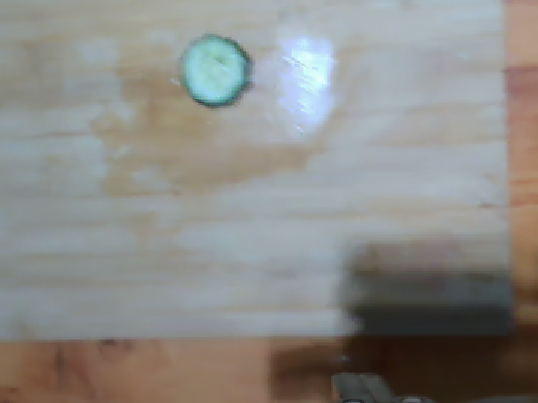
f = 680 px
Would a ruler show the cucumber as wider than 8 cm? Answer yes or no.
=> No
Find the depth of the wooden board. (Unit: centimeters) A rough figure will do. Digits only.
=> 42
